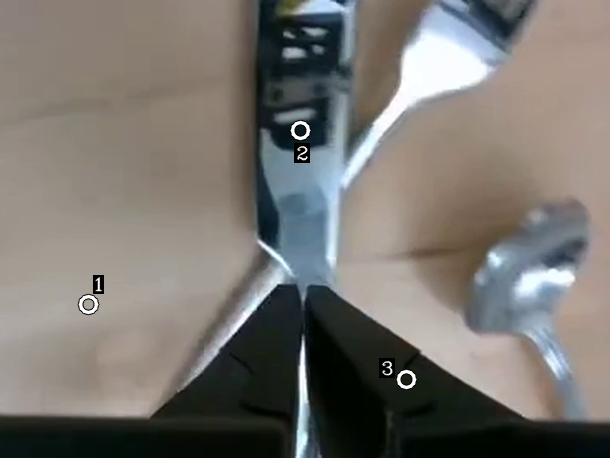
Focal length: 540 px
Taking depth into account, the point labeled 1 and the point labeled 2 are 6.0 centimeters apart.
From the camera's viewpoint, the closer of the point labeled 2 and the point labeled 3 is the point labeled 3.
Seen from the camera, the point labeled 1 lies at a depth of 11.4 centimeters.
